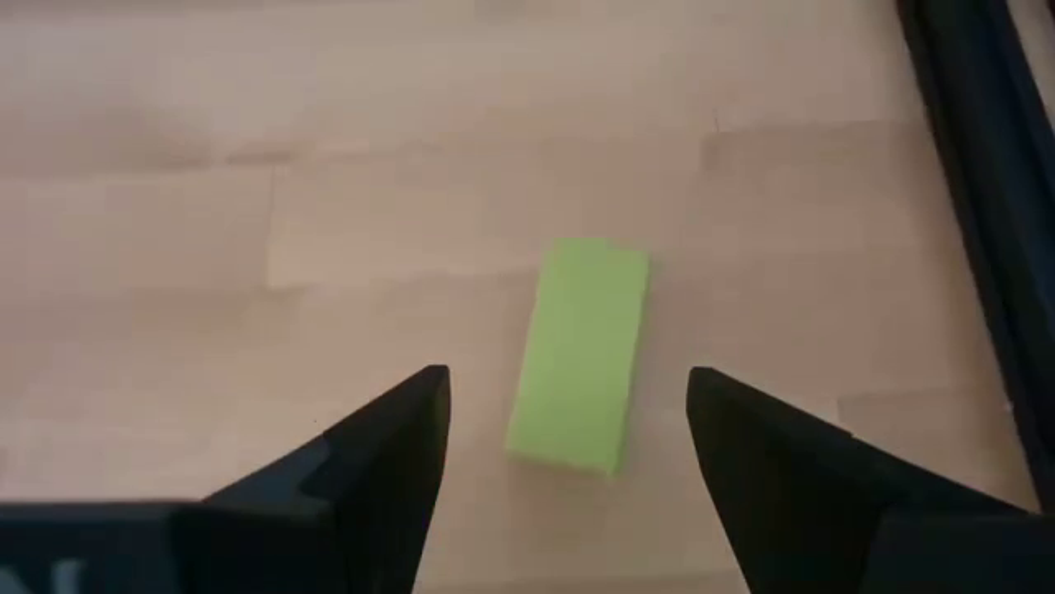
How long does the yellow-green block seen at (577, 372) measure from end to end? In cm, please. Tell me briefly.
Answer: I make the yellow-green block seen at (577, 372) about 6.0 cm.
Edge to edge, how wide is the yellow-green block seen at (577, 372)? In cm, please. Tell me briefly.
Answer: roughly 2.8 cm
